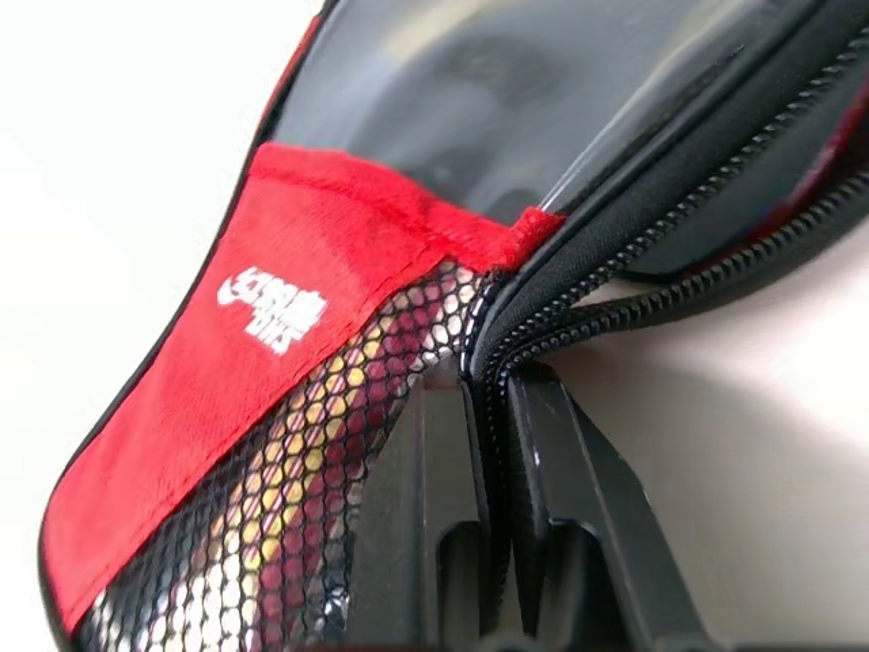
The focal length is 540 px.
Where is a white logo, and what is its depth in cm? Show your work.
Location: (273, 311)
Edge pixels: (247, 333), (285, 282)
Size in pixels = √((285 − 247)² + (333 − 282)²) = 64 px
Actual size ≈ 1.4 cm
Distance = focal length × actual size / size in pixels = 540 × 1.4 / 64 = 11.8 cm
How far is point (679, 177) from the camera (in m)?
0.07
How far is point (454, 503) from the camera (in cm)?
6.2
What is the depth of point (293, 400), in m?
0.10
